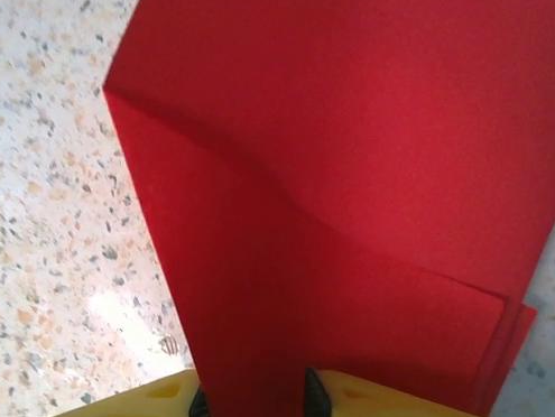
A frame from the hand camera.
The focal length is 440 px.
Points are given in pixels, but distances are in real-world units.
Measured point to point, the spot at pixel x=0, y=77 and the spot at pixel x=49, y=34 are 2.2 centimetres apart.
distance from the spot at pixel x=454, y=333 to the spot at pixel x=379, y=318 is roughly 1.6 centimetres
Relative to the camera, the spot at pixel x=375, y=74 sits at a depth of 10.7 centimetres.
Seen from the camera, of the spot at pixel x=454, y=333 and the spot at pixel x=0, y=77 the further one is the spot at pixel x=0, y=77.
